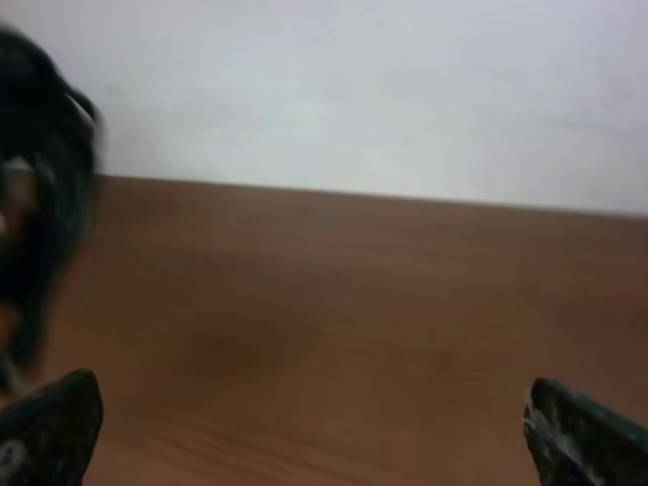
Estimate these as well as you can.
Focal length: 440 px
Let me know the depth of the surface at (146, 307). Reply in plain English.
Roughly 57.8 centimeters from the viewpoint.
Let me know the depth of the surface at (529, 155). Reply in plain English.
Roughly 56.8 centimeters from the viewpoint.
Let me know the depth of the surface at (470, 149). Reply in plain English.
Roughly 58.4 centimeters from the viewpoint.
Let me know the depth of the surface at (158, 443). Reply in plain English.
Roughly 44.6 centimeters from the viewpoint.
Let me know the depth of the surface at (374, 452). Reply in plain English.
Roughly 41.5 centimeters from the viewpoint.
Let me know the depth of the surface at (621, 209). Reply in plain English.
Roughly 58.6 centimeters from the viewpoint.
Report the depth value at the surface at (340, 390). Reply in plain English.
That's 46.3 centimeters.
